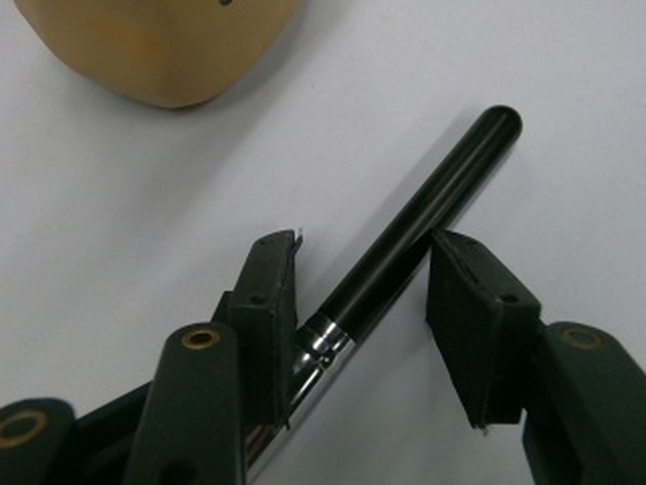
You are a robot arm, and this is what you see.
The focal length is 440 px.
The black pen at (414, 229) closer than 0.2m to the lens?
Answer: yes
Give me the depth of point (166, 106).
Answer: 0.117m
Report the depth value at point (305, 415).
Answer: 0.102m
